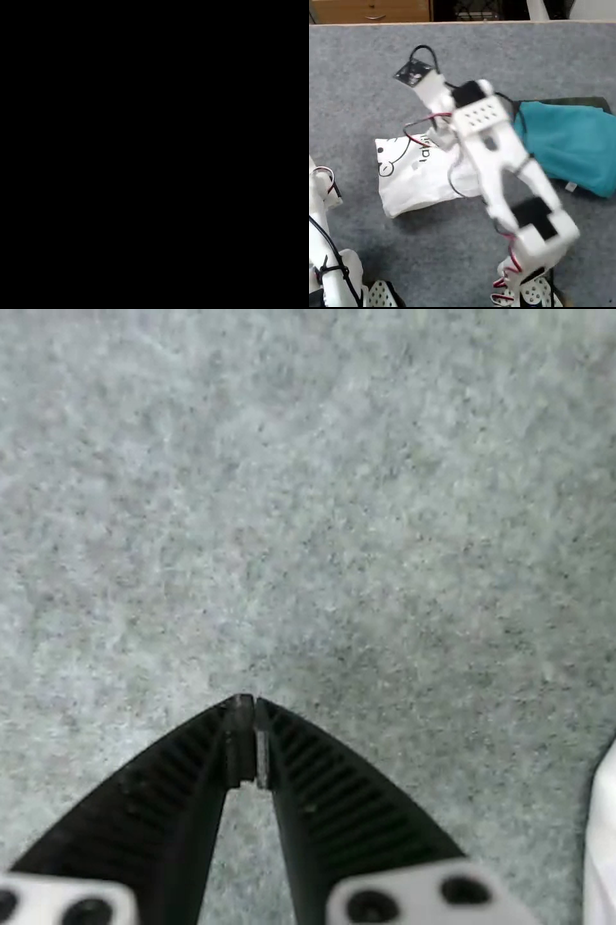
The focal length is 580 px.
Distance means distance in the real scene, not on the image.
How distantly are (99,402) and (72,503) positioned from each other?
0.91 inches

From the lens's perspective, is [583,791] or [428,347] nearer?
[428,347]

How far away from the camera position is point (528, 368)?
13.1 centimetres

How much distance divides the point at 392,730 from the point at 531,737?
34 mm

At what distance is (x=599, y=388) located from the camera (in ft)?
0.434

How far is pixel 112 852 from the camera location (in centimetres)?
8.2

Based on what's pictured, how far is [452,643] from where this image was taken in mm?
141

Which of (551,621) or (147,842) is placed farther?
(551,621)

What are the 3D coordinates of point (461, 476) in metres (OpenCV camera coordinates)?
(0.035, -0.032, 0.134)

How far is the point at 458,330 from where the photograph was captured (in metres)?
0.129

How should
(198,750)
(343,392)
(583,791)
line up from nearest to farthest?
1. (198,750)
2. (343,392)
3. (583,791)

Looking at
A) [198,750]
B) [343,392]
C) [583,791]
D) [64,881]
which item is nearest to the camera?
[64,881]

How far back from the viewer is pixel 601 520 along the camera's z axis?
13.8cm

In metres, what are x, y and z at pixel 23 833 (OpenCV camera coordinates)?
(-0.072, 0.054, 0.144)

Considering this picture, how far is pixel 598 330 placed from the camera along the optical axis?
0.130 m

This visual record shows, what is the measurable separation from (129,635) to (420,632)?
0.069 metres

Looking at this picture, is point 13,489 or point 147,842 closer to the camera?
point 147,842

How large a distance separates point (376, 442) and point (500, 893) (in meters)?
0.093

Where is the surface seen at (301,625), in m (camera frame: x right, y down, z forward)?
(-0.002, 0.002, 0.139)

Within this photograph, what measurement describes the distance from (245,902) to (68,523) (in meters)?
0.102

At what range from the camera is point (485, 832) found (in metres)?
0.151

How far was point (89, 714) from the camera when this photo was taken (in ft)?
0.459

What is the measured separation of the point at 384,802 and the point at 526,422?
3.52 inches
